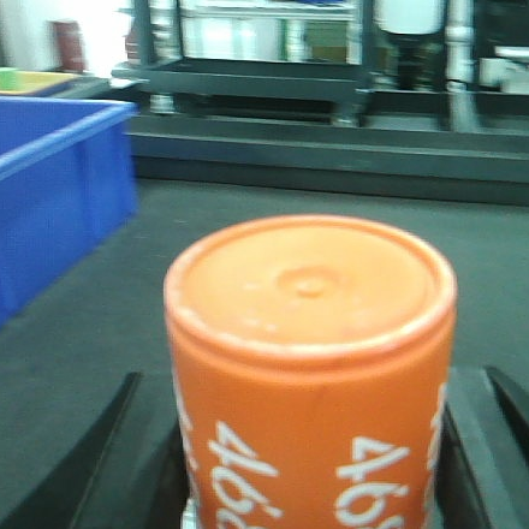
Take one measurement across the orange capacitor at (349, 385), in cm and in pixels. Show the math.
Actual size ≈ 4.1 cm
Edge pixels: (174, 385), (446, 385)
Size in pixels = 446 - 174 = 272 px
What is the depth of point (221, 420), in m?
0.08
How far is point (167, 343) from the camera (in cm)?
61.8
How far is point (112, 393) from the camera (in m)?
0.55
